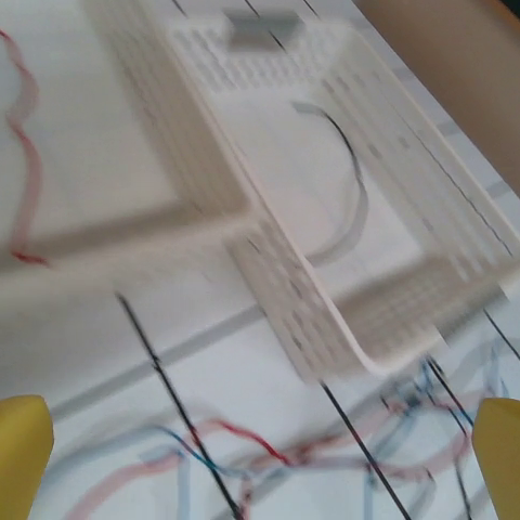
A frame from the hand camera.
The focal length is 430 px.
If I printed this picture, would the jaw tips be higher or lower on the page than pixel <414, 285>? lower
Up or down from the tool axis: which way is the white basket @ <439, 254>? down
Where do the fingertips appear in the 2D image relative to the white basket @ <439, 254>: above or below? below
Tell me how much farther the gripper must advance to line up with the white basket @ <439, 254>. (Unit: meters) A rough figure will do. roughly 0.30 meters
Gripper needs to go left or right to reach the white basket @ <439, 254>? right
